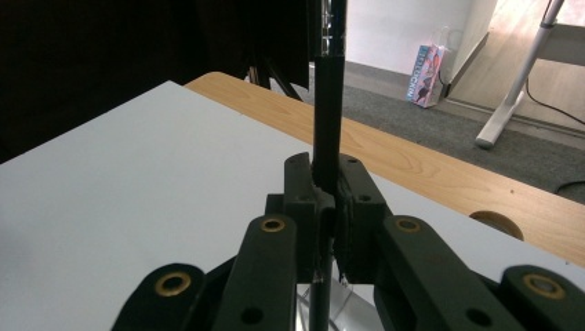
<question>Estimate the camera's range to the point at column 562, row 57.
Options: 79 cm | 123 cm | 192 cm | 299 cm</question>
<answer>123 cm</answer>
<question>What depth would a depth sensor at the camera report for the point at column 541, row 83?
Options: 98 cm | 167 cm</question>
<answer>167 cm</answer>
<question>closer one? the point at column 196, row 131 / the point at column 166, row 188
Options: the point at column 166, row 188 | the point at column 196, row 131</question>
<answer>the point at column 166, row 188</answer>
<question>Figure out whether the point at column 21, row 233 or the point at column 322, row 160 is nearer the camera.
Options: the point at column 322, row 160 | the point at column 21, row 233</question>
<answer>the point at column 322, row 160</answer>
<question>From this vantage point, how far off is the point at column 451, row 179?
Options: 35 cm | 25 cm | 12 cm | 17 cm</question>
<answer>35 cm</answer>
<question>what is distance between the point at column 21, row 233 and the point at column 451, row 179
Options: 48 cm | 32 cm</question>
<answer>48 cm</answer>
